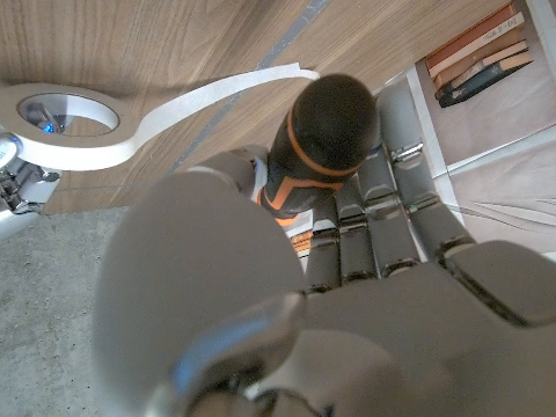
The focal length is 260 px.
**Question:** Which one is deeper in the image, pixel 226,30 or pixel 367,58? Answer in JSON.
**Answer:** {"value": "pixel 367,58"}

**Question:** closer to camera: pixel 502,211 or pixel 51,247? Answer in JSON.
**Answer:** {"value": "pixel 502,211"}

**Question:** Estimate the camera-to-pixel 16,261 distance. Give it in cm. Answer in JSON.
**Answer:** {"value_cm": 72.1}

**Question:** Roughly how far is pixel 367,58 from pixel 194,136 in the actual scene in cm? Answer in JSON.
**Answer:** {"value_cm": 34.0}

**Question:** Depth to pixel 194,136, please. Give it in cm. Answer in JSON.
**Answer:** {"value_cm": 52.2}

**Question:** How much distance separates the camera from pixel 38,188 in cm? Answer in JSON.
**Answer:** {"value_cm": 31.4}

